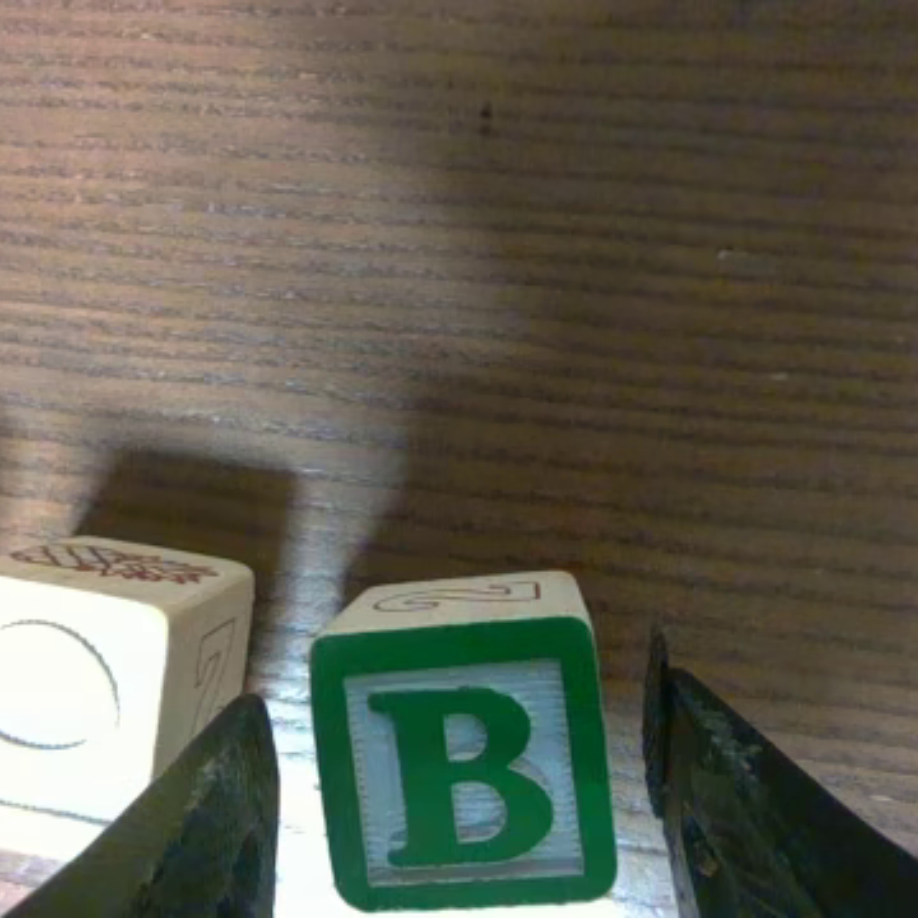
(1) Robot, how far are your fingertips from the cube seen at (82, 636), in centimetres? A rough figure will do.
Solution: Approximately 4 cm.
